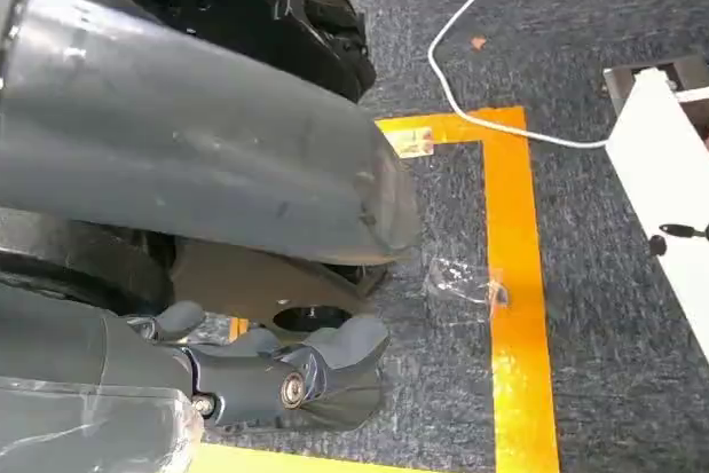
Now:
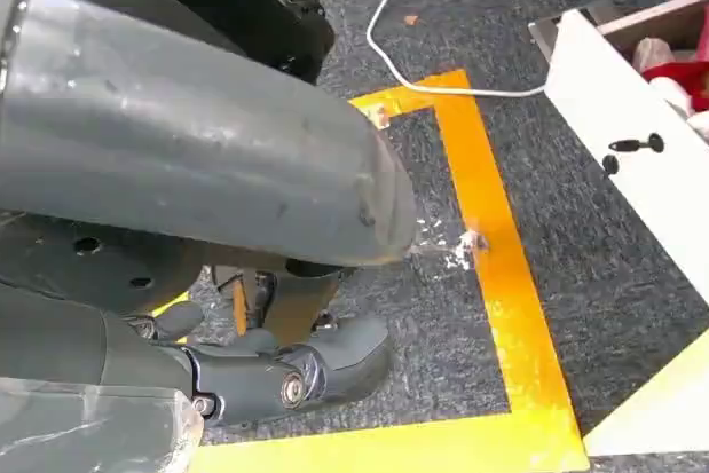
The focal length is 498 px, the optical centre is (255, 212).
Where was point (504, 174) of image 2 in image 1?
[542, 228]
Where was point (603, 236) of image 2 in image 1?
[634, 316]
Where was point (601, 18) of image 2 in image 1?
[688, 79]
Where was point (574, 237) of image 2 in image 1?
[602, 311]
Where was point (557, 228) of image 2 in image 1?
[586, 297]
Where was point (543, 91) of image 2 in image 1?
[604, 145]
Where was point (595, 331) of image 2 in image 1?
[602, 415]
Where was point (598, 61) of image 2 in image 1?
[669, 129]
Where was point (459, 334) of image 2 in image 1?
[459, 387]
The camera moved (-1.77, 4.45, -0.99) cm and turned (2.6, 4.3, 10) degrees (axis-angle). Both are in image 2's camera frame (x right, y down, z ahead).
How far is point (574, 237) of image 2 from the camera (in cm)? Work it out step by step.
Same point in image 1: (602, 311)
Lens distortion: small
Corrected for the turn = (602, 311) rotated by (-2.6, -4.3, -10) degrees = (565, 273)
Parallax in y = 273 - 237 = 36 px
Pixels from centre = 273 - 212 = 61 px
Depth = (focal length * move down - pixels from centre * move ahead) / parallax = (498 * 4.45 - 61 * (-0.99)) / 36 = (2216.1 - (-60.39)) / 36 = 2276.49 / 36 = 63.2 cm
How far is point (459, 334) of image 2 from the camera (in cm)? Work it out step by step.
Same point in image 1: (459, 387)
Lens distortion: small
Corrected for the turn = (459, 387) rotated by (-2.6, -4.3, -10) degrees = (448, 372)
Parallax in y = 372 - 334 = 38 px
Pixels from centre = 372 - 212 = 160 px
Depth = (focal length * move down - pixels from centre * move ahead) / parallax = (498 * 4.45 - 160 * (-0.99)) / 38 = (2216.1 - (-158.4)) / 38 = 2374.5 / 38 = 62.5 cm
